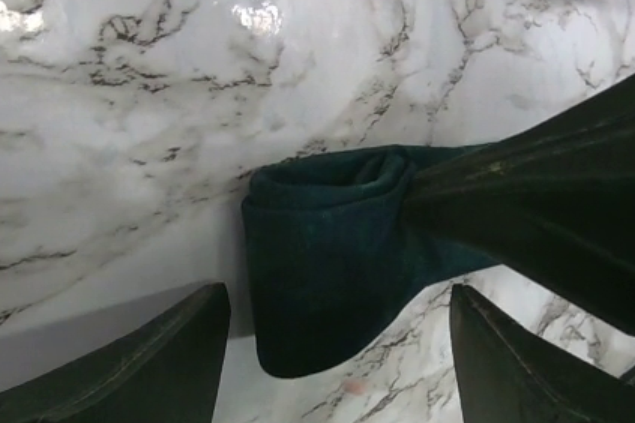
Straight-line range from the fingertips to the fabric at pixel column 337, row 266: 0.9 centimeters.
